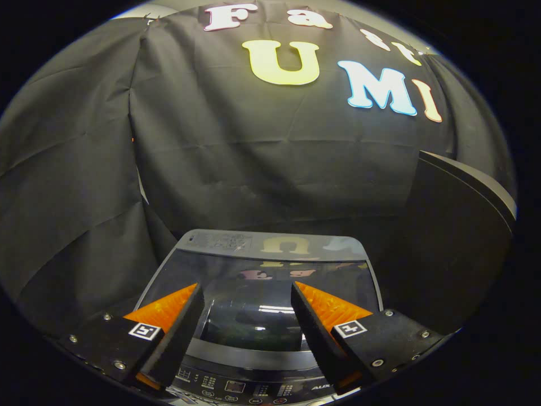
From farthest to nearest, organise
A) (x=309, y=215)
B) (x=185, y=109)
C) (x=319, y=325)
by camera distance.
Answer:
(x=309, y=215) → (x=185, y=109) → (x=319, y=325)

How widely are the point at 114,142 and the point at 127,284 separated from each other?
53.3 centimetres

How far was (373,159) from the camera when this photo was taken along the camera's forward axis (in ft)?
1.837

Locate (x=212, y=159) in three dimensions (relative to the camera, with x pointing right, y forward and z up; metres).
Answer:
(-0.180, 0.546, 0.158)

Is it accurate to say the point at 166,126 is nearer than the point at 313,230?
Yes

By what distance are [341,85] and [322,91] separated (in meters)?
0.085

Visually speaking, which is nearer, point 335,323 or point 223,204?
point 335,323

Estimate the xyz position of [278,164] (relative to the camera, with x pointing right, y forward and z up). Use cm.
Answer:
(2.5, 55.5, 13.3)

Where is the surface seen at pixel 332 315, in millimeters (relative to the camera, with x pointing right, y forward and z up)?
(39, 86, -75)

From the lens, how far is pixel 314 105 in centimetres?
48.5

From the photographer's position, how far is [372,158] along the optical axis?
1.830 ft

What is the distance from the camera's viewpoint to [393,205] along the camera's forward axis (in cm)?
63.8

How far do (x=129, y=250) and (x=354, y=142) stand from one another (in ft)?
2.731

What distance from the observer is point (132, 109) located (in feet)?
1.319

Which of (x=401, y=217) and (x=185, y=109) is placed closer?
(x=185, y=109)

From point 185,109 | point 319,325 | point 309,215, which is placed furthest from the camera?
point 309,215

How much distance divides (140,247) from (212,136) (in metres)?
0.481

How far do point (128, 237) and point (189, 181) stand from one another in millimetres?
296

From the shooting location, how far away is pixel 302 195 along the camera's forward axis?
1.962 feet

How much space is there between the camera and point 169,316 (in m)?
0.075

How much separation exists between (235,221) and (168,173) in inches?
11.49

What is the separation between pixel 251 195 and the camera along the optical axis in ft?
1.974

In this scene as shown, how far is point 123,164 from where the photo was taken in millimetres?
442
